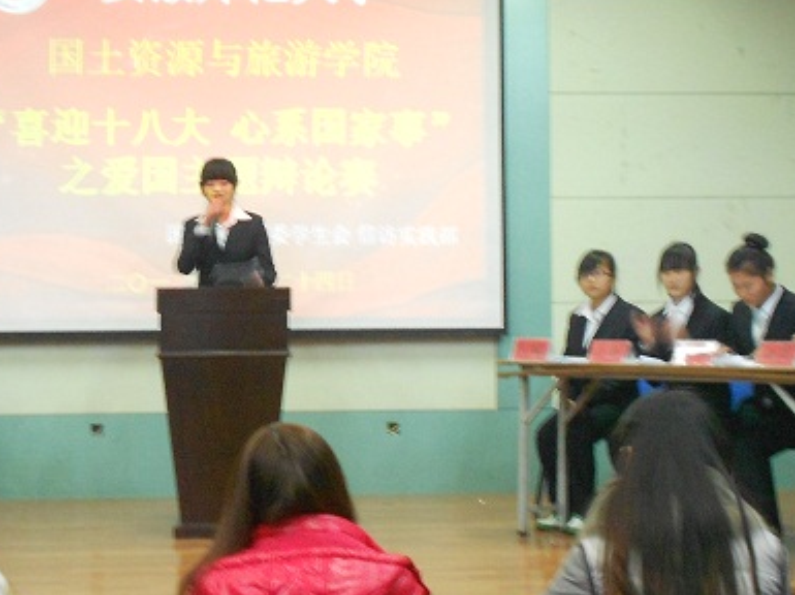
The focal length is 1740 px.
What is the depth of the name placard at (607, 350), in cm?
745.0
